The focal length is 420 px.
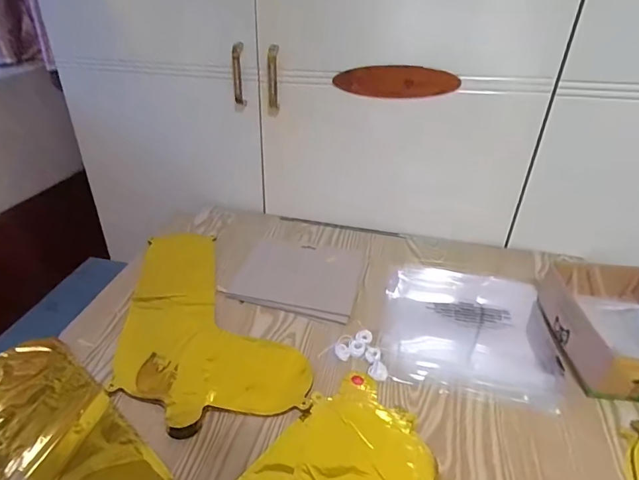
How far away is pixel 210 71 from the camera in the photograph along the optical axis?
4.625ft

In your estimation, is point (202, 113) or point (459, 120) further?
point (202, 113)

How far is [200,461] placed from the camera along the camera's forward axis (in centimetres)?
43.2

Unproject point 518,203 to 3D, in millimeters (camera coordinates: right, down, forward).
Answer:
(345, -63, 779)

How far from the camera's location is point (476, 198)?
805mm

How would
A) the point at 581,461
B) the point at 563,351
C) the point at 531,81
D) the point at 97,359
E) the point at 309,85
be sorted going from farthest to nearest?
the point at 309,85 → the point at 531,81 → the point at 563,351 → the point at 97,359 → the point at 581,461

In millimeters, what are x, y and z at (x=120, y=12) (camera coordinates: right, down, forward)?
(-555, -635, 1135)

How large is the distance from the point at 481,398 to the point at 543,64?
19.72 inches

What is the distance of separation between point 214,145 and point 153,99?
0.934ft

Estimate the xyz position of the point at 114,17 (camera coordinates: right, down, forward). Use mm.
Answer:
(-564, -610, 1115)

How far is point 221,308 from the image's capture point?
624 mm

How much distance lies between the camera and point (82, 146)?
991mm

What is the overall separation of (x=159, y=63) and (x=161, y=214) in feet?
1.529

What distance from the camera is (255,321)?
610mm

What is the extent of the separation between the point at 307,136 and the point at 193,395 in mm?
522

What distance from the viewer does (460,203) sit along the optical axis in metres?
0.822

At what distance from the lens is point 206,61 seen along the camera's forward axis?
1.406 metres

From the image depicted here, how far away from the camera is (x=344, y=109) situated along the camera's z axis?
2.599 feet

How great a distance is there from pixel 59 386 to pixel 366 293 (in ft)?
1.457

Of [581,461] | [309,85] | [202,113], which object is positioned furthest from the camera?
[202,113]

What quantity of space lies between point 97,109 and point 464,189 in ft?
3.033

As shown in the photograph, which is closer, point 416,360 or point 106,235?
point 416,360

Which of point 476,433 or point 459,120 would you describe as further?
point 459,120
